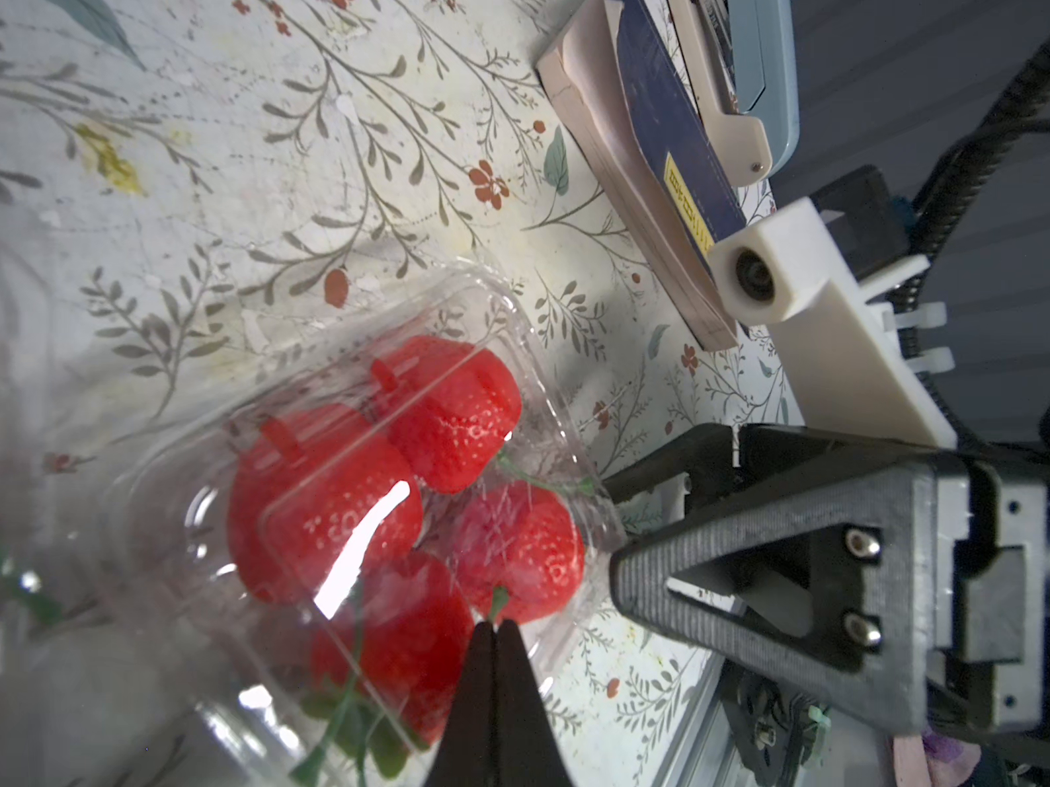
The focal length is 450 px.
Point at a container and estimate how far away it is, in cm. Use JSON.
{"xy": [358, 587], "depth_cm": 9.0}
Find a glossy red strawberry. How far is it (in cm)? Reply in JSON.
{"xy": [517, 538], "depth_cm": 10.8}
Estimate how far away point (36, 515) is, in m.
0.084
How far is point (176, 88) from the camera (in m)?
0.108
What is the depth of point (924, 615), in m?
0.104
